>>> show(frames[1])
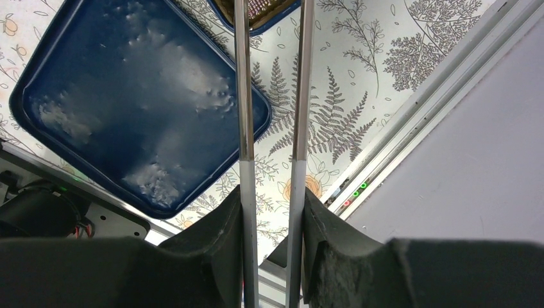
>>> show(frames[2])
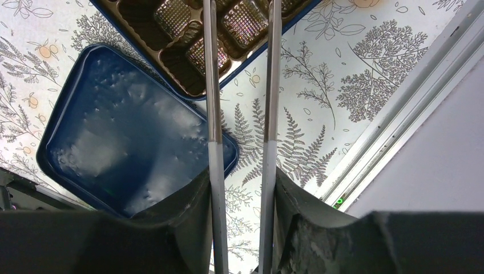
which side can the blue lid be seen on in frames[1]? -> left
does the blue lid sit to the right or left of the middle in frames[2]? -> left
